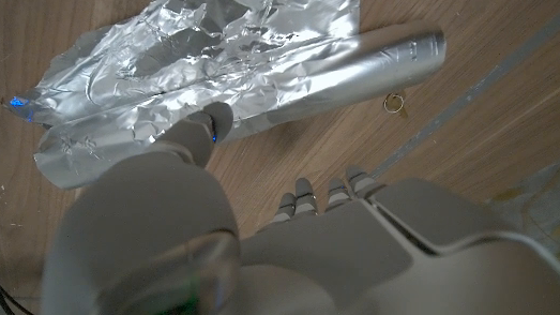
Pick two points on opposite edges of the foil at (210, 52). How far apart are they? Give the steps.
Actual size ≈ 31.0 cm
Edges: (14, 113), (359, 7)
Size in the image = √((359 − 14)² + (113 − 7)²) = 361 px
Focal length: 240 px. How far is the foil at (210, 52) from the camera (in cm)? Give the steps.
Distance = focal length × actual size ÷ size in the image = 240 × 31.0 ÷ 361 = 20.6 cm
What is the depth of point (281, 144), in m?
0.292
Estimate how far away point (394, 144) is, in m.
0.310
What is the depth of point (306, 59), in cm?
19.4
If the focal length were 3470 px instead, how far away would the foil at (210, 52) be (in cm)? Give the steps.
Distance = focal length × actual size ÷ size in the image = 3470 × 31.0 ÷ 361 = 298.0 cm
